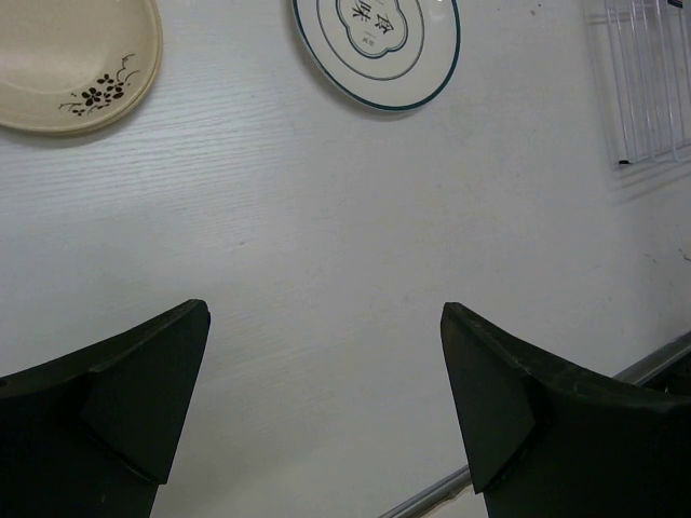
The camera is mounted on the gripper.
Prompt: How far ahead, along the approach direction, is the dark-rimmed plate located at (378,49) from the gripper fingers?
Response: 33cm

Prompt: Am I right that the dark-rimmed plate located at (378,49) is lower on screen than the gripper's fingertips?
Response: no

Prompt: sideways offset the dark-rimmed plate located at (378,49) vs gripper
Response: right 4cm

